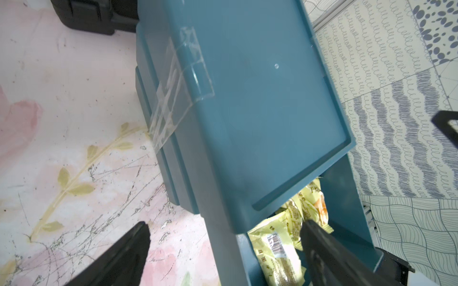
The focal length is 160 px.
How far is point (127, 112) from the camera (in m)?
0.28
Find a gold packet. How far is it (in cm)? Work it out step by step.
Location: (277, 256)
Edge pixels: (258, 260), (294, 248)
Size in pixels = sqrt((294 - 258)^2 + (260 - 248)^2) = 38 px
Actual size ≈ 4.0 cm
Distance from the camera = focal length * actual size / size in pixels = 160 * 4.0 / 38 = 16.8 cm
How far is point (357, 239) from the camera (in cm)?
21.0
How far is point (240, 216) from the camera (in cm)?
9.8
